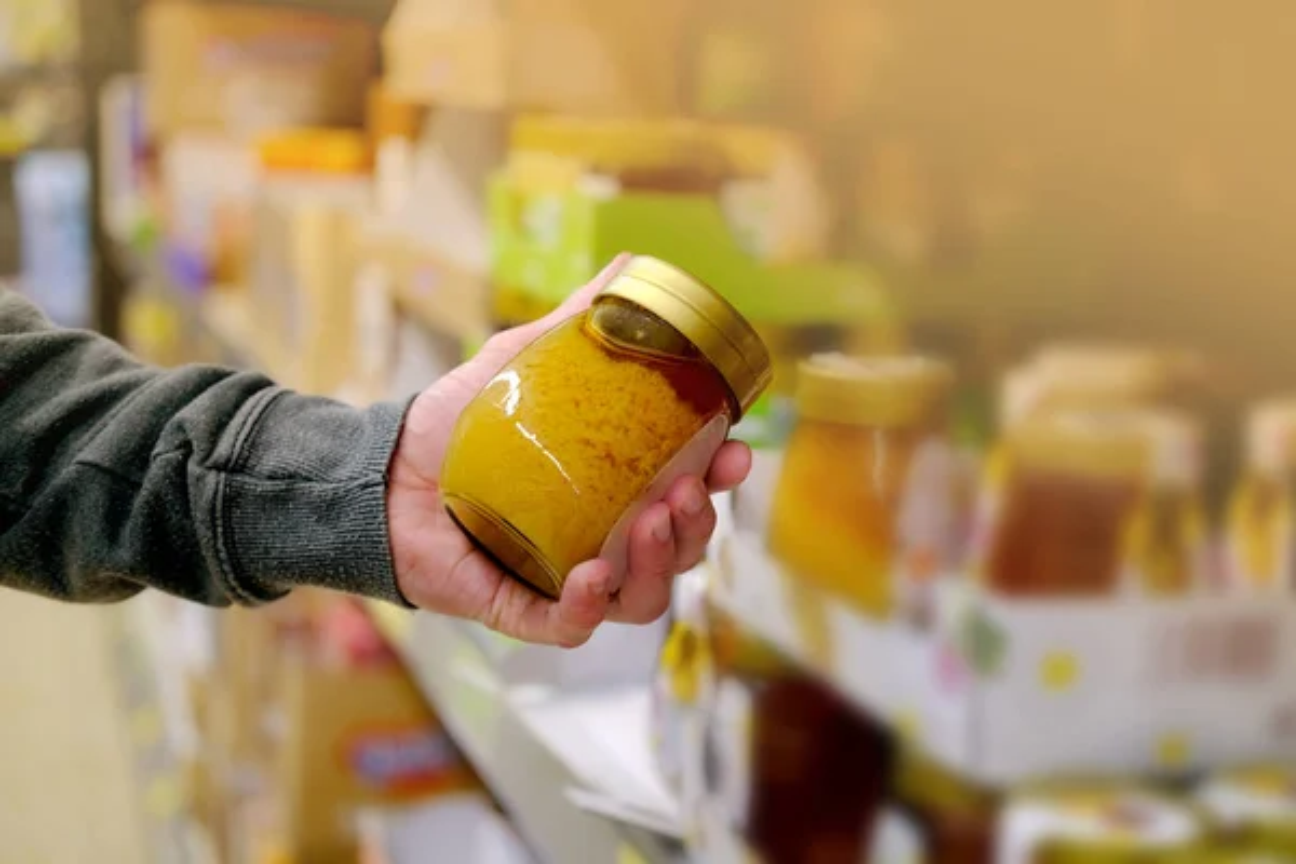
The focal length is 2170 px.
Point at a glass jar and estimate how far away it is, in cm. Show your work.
Position in the image: (601, 422)
Edges: (480, 543), (722, 301)
Apparent span = sqrt((722 - 480)**2 + (543 - 301)**2) = 342 px
Physical span ~ 11.3 cm
Distance = focal length * physical span / apparent span = 2170 * 11.3 / 342 = 71.7 cm
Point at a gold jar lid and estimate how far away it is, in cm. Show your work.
Position in the image: (698, 322)
Edges: (627, 264), (767, 381)
Apparent span = sqrt((767 - 627)**2 + (381 - 264)**2) = 182 px
Physical span ~ 6.1 cm
Distance = focal length * physical span / apparent span = 2170 * 6.1 / 182 = 72.7 cm
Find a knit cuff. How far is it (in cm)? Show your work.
Position in the image: (309, 500)
Edges: (281, 595), (331, 402)
Apparent span = sqrt((331 - 281)**2 + (595 - 402)**2) = 199 px
Physical span ~ 7.7 cm
Distance = focal length * physical span / apparent span = 2170 * 7.7 / 199 = 84.0 cm
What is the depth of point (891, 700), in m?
0.714
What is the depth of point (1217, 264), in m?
0.602
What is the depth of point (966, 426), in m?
0.689
